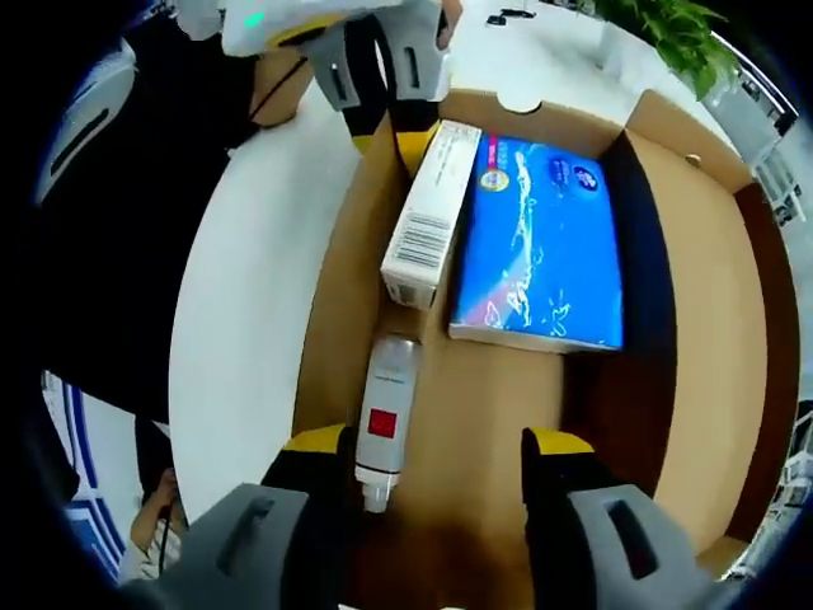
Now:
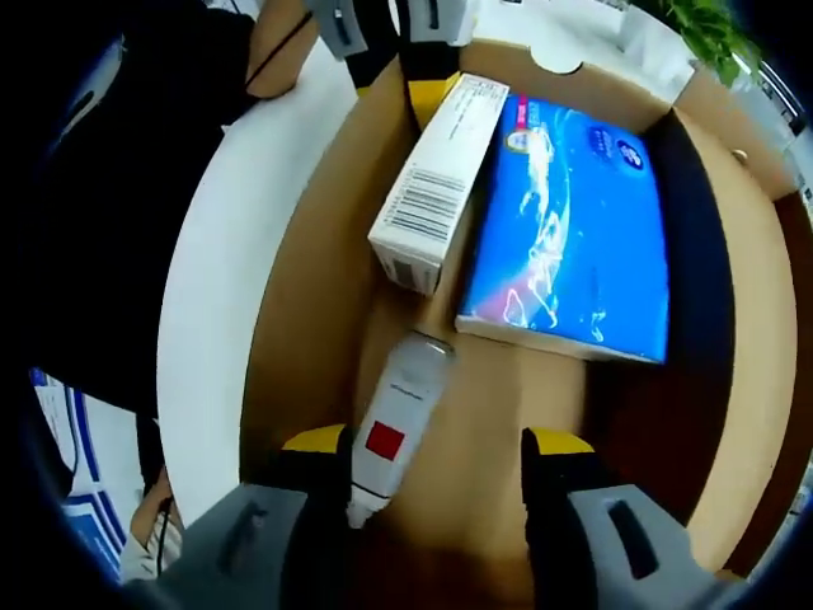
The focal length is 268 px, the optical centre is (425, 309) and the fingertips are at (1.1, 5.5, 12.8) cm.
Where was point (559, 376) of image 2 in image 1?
[536, 369]
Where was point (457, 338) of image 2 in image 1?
[450, 343]
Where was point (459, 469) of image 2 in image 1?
[451, 450]
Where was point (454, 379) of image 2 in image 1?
[447, 376]
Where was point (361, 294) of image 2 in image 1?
[375, 311]
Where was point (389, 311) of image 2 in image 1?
[393, 325]
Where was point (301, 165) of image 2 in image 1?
[305, 192]
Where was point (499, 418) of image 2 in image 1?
[484, 406]
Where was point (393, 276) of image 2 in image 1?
[396, 296]
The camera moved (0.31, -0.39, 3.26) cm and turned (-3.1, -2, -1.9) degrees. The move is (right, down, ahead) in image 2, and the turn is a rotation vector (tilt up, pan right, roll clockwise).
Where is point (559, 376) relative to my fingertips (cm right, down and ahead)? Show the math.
Match in image 1: (536, 369)
Lens distortion: too large to triangulate
Estimated depth ~ 13.9 cm
Right of the camera ~ 7.8 cm
Down from the camera ~ 3.9 cm
From the fingertips = (right, down, depth) - fingertips = (7.8, 3.9, 13.9) - (1.1, 5.5, 12.8) = (6.7, -1.6, 1.1) cm
If I closed now, would that point be between the fingertips? no
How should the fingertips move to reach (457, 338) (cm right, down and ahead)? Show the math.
Match in image 1: (450, 343)
Lens distortion: small
Corrected for the turn = (450, 343) rotated by (3.1, 2, 1.9) degrees = (458, 329)
Parallax in y = 329 - 338 = -9 px, too small to triangulate
Estimated depth ~ 14.7 cm
Right of the camera = (x - centre x) * depth / focal length = (457 - 425) * 14.7 / 268 = 1.8 cm
Down from the camera = (y - centre y) * depth / focal length = (338 - 309) * 14.7 / 268 = 1.6 cm
From the fingertips = (right, down, depth) - fingertips = (1.8, 1.6, 14.7) - (1.1, 5.5, 12.8) = (0.7, -3.9, 1.9) cm
If I closed now, would that point be between the fingertips? no
